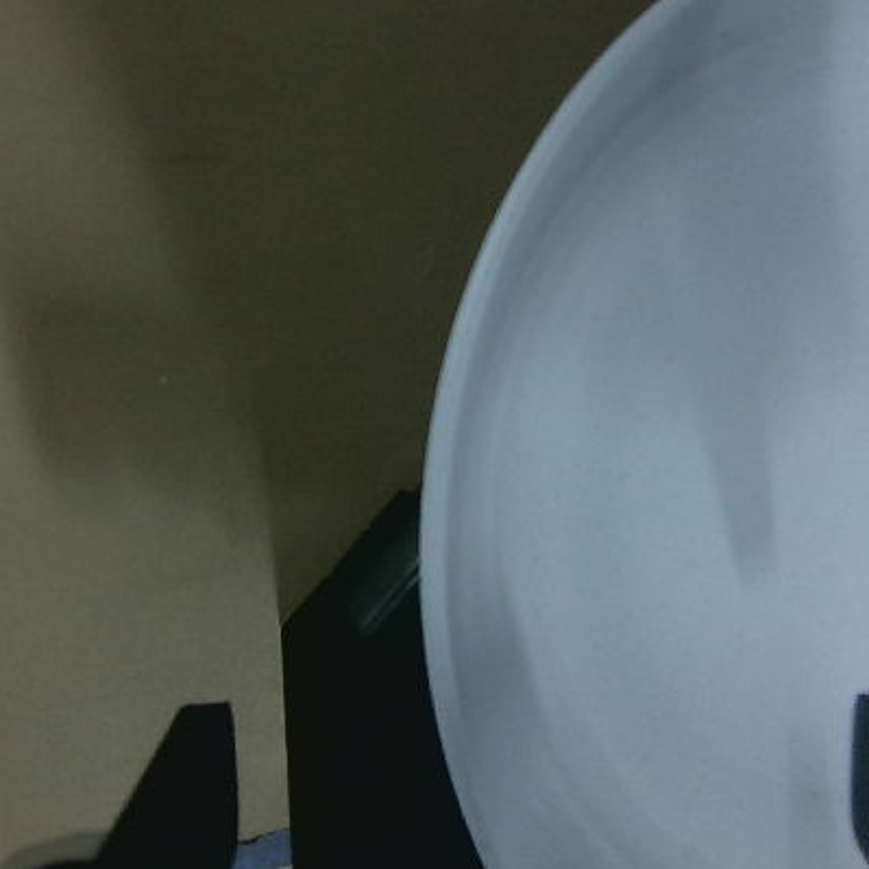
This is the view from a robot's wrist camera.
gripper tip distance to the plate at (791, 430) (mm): 81
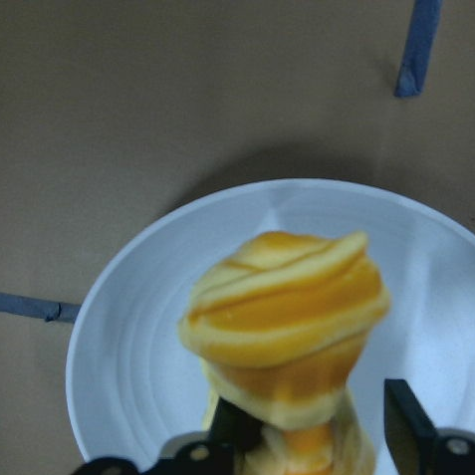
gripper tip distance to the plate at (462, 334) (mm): 80
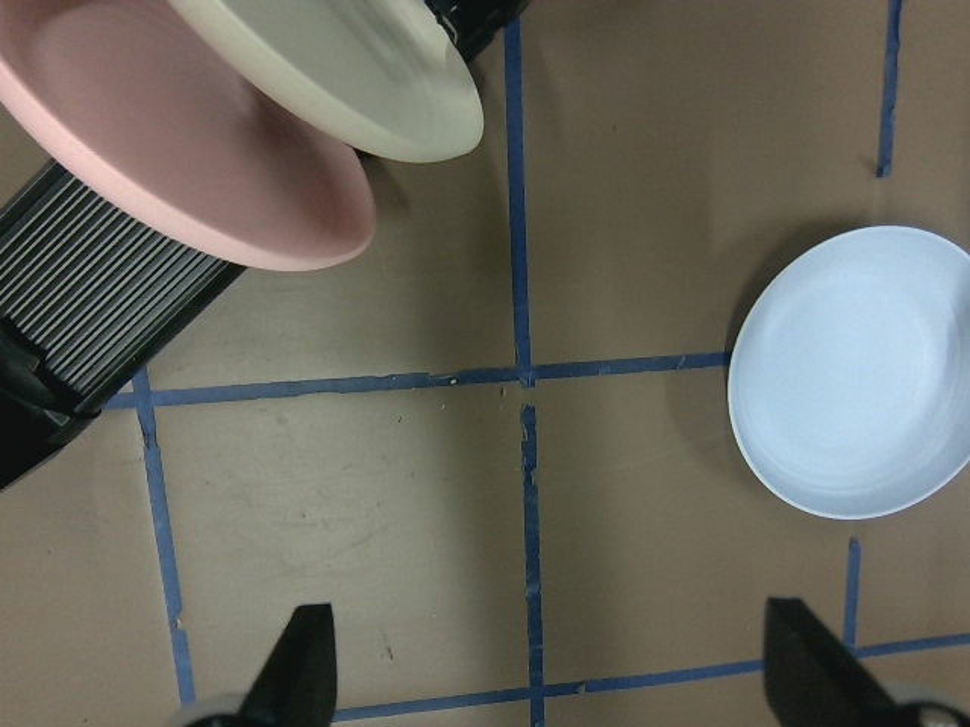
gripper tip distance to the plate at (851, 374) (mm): 411
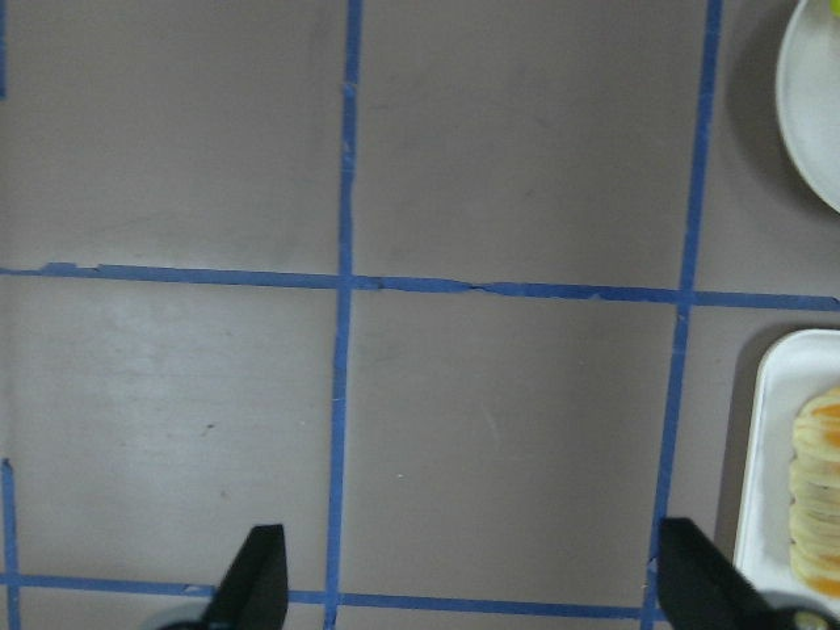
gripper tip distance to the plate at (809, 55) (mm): 408
